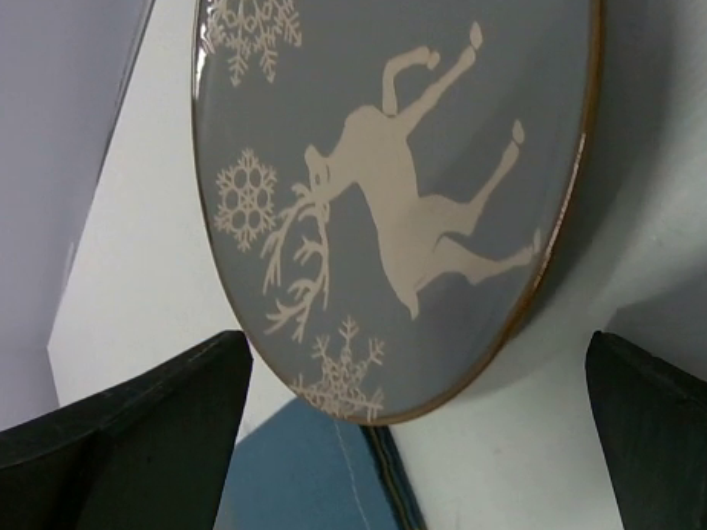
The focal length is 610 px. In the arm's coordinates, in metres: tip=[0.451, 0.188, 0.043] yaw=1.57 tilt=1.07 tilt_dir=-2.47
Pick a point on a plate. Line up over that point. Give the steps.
Plate: pixel (390, 127)
Spot straight below the gripper: (470, 335)
Gap right in the image ≈ -0.042 m
Gap up in the image ≈ 0.059 m
Image right, in the arm's axes = (cos(yaw), sin(yaw)) = (cos(1.57), sin(1.57)) = (0.001, 1.000)
Image up, in the arm's axes = (-sin(yaw), cos(yaw)) = (-1.000, 0.001)
Move = gap right * image right + gap up * image up = -0.042 * (0.001, 1.000) + 0.059 * (-1.000, 0.001) = (-0.059, -0.042) m
Goal = tip + move = (0.451, 0.188) + (-0.059, -0.042) = (0.392, 0.146) m
Distance to move = sqrt((-0.059)^2 + (-0.042)^2) = 0.072 m
Already lined up (within 0.02 m)? 0.072 >= 0.02, so no
